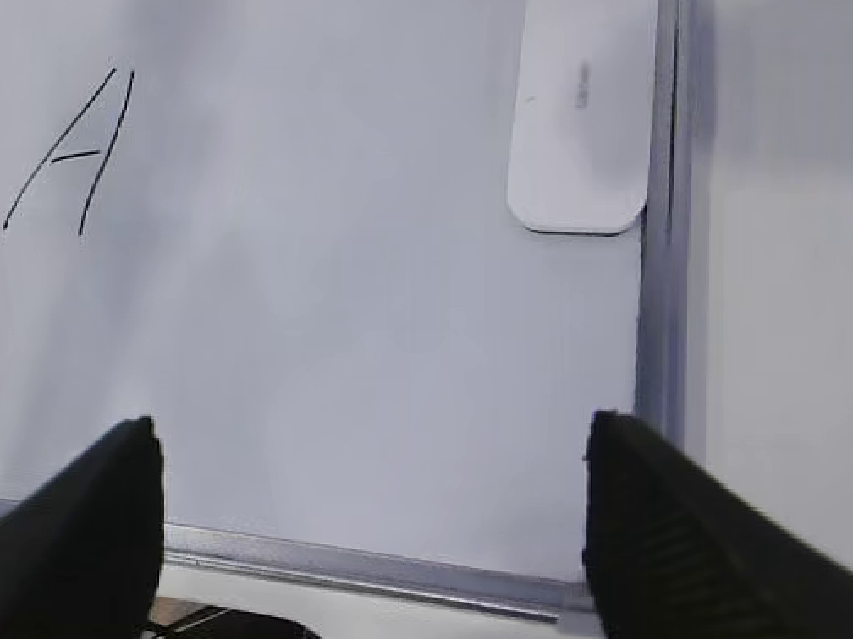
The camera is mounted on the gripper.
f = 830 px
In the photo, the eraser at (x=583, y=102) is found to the right of the gripper.
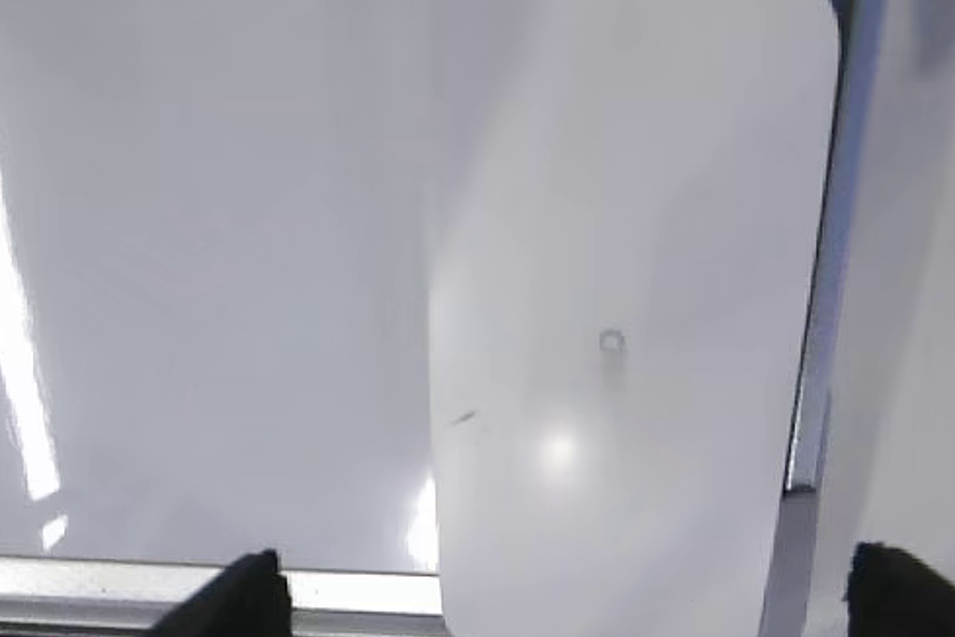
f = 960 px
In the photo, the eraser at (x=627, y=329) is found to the right of the gripper.
